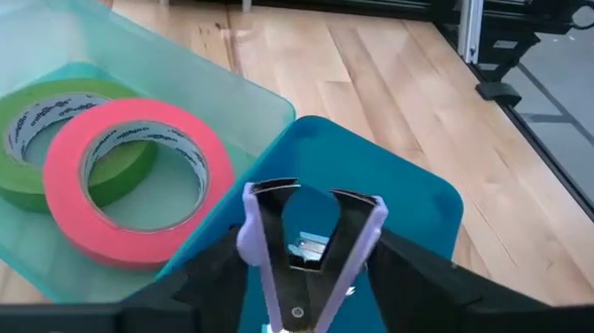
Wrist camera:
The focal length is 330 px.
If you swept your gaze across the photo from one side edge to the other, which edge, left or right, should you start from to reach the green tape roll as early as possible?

left

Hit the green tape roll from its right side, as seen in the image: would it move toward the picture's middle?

no

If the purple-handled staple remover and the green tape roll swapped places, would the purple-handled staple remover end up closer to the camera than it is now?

no

